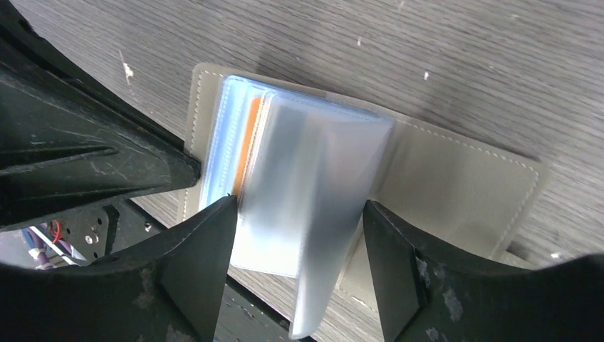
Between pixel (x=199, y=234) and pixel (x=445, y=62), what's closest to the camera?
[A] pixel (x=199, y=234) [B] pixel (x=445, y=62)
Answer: A
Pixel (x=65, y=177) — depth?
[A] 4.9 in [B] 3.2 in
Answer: A
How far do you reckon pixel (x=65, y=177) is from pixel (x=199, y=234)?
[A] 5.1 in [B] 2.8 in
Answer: B
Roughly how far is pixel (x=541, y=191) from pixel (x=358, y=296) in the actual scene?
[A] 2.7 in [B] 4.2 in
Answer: B
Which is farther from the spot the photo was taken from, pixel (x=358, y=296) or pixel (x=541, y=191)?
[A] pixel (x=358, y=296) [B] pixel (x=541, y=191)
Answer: A
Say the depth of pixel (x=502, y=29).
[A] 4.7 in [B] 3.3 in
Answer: A
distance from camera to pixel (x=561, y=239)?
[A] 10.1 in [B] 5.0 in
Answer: B
